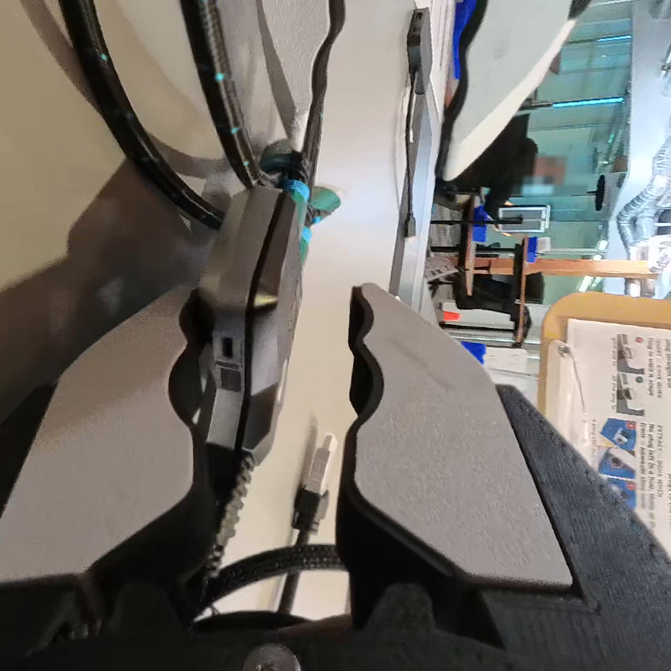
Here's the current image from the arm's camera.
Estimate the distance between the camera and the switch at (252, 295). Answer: Its depth is about 11 cm.
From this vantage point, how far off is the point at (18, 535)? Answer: That's 6 cm.
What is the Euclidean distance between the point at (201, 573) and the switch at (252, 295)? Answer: It comes to 6 cm.
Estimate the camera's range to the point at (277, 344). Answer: About 12 cm from the camera.
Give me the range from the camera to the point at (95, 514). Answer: It's roughly 7 cm from the lens.
